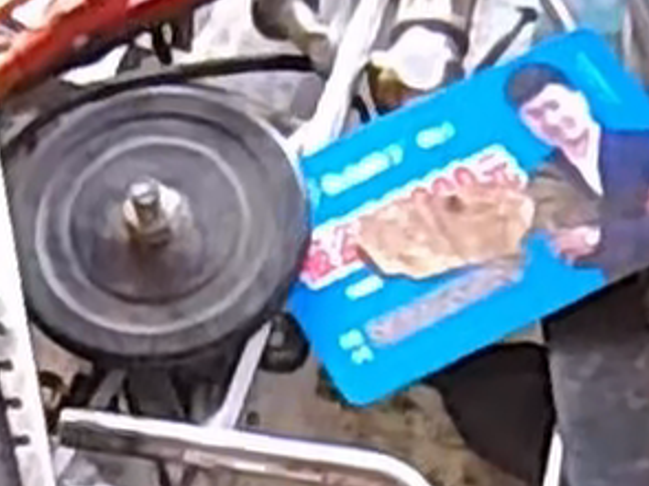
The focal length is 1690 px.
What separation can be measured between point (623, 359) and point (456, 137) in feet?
0.184

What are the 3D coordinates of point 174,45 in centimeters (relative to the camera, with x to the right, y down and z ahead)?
(-3.3, -4.3, 36.9)

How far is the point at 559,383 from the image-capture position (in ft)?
1.036

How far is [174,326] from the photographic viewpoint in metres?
0.311

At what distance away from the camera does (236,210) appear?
32.1cm

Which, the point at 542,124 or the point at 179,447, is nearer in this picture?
the point at 179,447

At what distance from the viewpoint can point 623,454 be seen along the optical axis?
30.8 centimetres

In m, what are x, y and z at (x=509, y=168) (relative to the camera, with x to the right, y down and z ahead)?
(0.036, -0.015, 0.335)

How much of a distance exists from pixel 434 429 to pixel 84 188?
0.082 m

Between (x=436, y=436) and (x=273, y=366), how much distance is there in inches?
1.36

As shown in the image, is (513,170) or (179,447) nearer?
(179,447)

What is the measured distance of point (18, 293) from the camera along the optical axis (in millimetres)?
310

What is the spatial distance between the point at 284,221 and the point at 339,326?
0.022 m

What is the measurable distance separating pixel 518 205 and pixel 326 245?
0.038 metres

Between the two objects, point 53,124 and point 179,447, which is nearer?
point 179,447

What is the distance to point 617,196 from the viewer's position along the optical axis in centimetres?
33.2

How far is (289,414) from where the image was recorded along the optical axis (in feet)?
1.085

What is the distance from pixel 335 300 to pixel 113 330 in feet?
0.139

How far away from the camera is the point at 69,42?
0.343 meters

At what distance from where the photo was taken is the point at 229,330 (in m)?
0.313

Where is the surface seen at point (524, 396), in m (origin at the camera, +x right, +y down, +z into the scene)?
(0.038, 0.030, 0.327)
